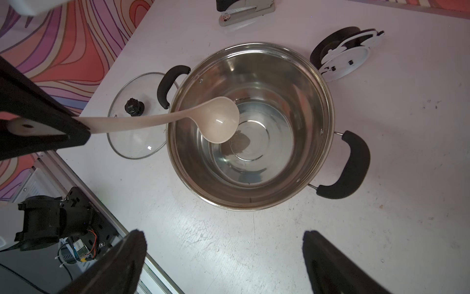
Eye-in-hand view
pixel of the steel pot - column 302, row 87
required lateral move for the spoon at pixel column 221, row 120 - left
